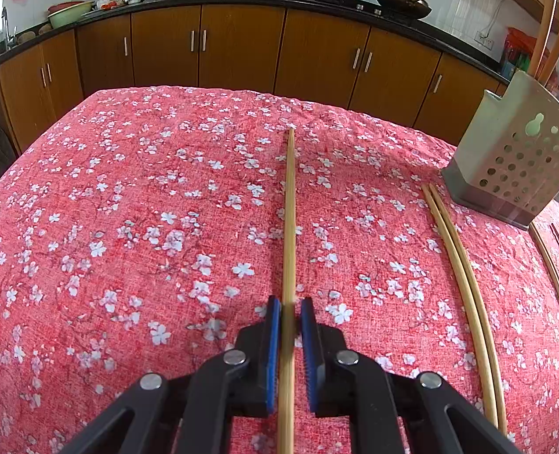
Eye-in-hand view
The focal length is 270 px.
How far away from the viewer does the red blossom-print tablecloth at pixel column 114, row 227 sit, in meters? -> 0.146 meters
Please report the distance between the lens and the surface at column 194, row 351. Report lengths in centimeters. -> 10.8 centimeters
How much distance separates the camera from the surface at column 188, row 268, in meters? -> 0.136 meters
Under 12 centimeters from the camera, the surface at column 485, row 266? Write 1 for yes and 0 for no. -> 0
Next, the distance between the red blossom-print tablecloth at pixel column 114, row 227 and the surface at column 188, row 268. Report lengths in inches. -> 2.4 inches
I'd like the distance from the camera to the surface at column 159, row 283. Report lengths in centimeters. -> 12.8 centimeters
